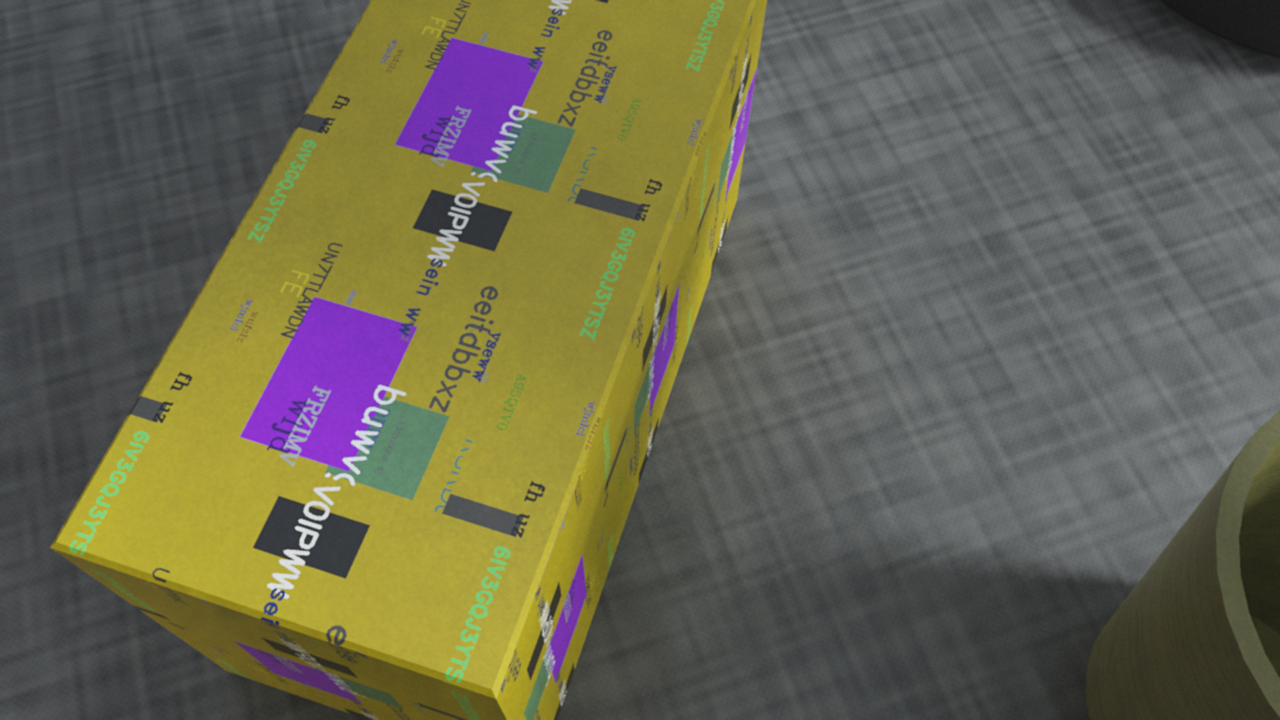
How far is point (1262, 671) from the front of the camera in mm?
143

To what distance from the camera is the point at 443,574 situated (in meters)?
0.146

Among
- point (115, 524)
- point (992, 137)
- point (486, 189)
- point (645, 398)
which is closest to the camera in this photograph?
point (115, 524)

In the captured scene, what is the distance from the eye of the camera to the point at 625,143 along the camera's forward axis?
179 mm

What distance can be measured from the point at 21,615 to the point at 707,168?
157 mm

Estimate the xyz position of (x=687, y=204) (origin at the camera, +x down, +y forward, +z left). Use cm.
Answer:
(-2.5, 18.3, -0.8)

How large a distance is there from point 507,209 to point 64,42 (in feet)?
0.585

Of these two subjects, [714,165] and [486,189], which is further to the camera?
[714,165]

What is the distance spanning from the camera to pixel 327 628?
0.143 m

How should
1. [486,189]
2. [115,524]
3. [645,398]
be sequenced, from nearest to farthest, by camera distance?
[115,524], [486,189], [645,398]

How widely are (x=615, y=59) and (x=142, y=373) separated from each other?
0.129 metres

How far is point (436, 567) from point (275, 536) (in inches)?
0.86

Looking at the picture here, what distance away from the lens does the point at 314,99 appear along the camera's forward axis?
18.2 cm

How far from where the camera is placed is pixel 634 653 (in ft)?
0.713

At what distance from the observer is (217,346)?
0.161m

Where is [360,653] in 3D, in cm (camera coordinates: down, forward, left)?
(3.7, 14.3, 3.5)

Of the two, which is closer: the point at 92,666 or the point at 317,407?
the point at 317,407

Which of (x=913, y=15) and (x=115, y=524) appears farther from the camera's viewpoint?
(x=913, y=15)

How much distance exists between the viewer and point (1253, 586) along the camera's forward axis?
0.694 ft

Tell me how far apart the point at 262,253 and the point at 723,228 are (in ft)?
0.374

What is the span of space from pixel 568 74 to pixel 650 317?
0.140 feet

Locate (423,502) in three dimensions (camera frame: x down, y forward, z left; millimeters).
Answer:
(19, 151, 29)

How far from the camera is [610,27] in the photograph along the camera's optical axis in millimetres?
190
